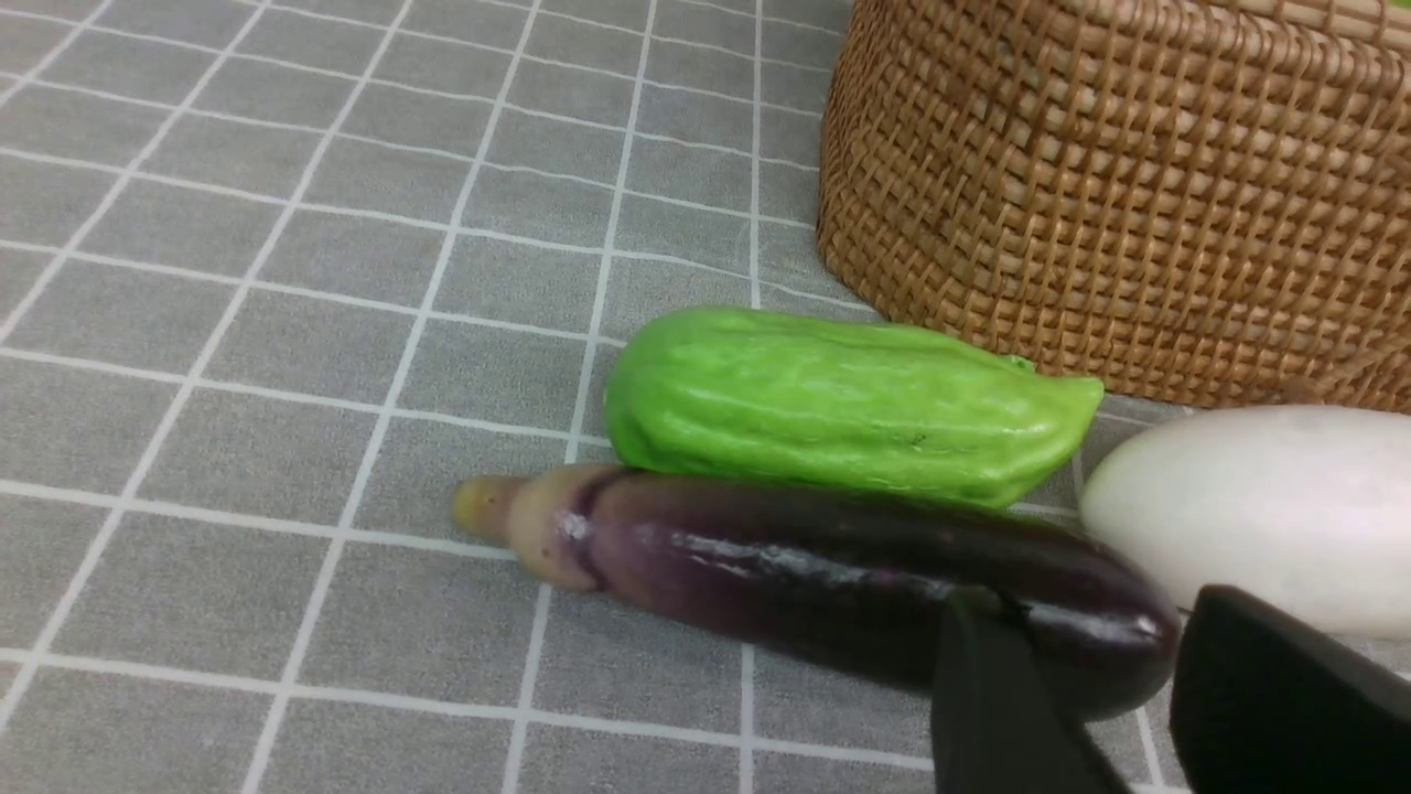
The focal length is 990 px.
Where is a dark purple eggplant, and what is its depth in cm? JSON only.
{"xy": [793, 575], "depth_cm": 20.6}
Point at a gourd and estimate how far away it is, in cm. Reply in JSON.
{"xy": [838, 401], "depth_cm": 24.2}
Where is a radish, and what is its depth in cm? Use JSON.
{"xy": [1257, 508], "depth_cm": 24.3}
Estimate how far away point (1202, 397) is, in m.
0.329
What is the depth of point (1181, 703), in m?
0.112
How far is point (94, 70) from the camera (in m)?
0.353
